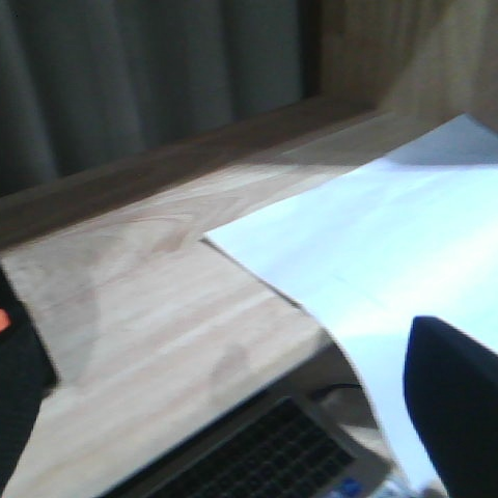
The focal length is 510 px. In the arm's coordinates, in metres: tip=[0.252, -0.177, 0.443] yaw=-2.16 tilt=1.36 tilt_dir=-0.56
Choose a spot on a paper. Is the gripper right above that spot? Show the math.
Paper: pixel (446, 228)
Where the gripper would land: below the image
Error right in the image ≈ 0.143 m
Error up in the image ≈ 0.202 m
Image right, in the arm's axes = (cos(yaw), sin(yaw)) = (cos(-2.16), sin(-2.16)) = (-0.556, -0.831)
Image up, in the arm's axes = (-sin(yaw), cos(yaw)) = (0.831, -0.556)
Move = error right × image right + error up × image up = 0.143 × (-0.556, -0.831) + 0.202 × (0.831, -0.556) = (0.088, -0.231) m
Target = tip + move = (0.252, -0.177) + (0.088, -0.231) = (0.340, -0.408) m
Distance to move = √(0.088² + (-0.231)²) = 0.247 m
Lined up (within 0.02 m)? 0.247 ≥ 0.02, so no
